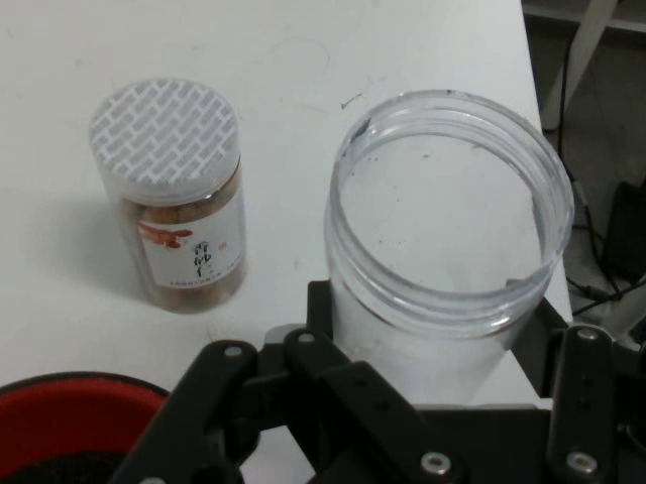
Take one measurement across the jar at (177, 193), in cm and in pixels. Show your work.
Actual size ≈ 5.9 cm
Edge pixels: (118, 213), (240, 173)
Apparent size = √((240 - 118)² + (213 - 173)²) = 128 px
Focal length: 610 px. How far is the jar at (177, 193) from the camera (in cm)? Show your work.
Distance from the camera = focal length · actual size / apparent size = 610 · 5.9 / 128 = 28.1 cm
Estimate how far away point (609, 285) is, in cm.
102.3
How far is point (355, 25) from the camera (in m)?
0.507
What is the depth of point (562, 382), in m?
0.120
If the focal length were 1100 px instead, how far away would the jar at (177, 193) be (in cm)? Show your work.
Distance from the camera = focal length · actual size / apparent size = 1100 · 5.9 / 128 = 50.7 cm
